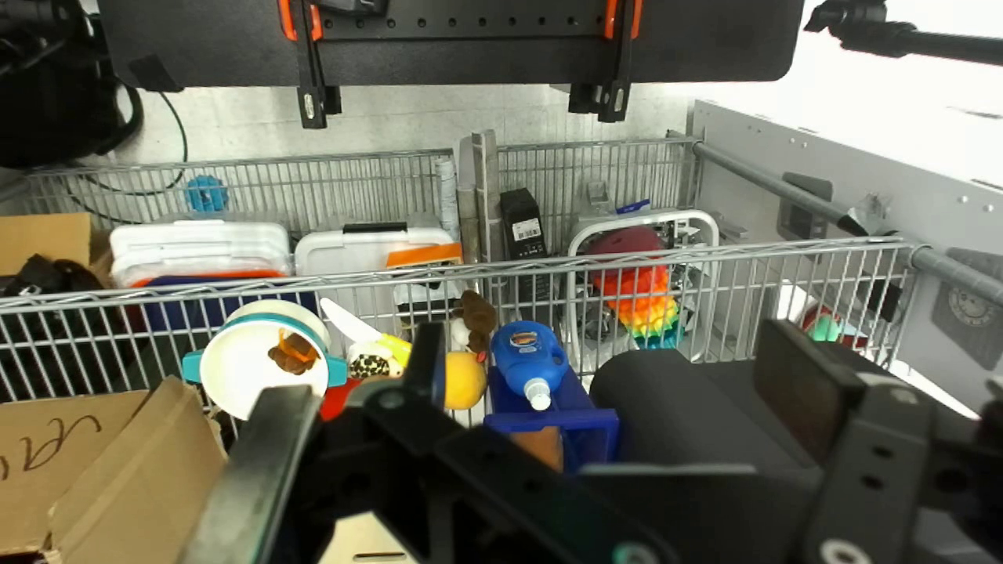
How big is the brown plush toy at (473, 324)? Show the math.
Actual span ≈ 5.9 cm
Endpoints: (464, 348), (483, 298)
Span in the image = √((483 - 464)² + (348 - 298)²) = 53 px
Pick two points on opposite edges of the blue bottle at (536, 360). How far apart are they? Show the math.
Actual span ≈ 7.1 cm
Endpoints: (504, 378), (561, 347)
Span in the image = √((561 - 504)² + (378 - 347)²) = 65 px
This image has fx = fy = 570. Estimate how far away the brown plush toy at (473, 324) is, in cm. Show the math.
Distance from the camera = focal length × actual span / span in the image = 570 × 5.9 / 53 = 63.5 cm
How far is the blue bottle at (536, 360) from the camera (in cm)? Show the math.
Distance from the camera = focal length × actual span / span in the image = 570 × 7.1 / 65 = 62.3 cm
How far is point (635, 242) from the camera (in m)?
1.108
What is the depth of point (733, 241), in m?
1.123
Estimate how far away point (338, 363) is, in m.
0.591
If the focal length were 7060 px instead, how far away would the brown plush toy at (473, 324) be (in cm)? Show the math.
Distance from the camera = focal length × actual span / span in the image = 7060 × 5.9 / 53 = 785.9 cm
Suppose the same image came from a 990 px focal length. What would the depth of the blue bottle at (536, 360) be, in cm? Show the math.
Distance from the camera = focal length × actual span / span in the image = 990 × 7.1 / 65 = 108.1 cm
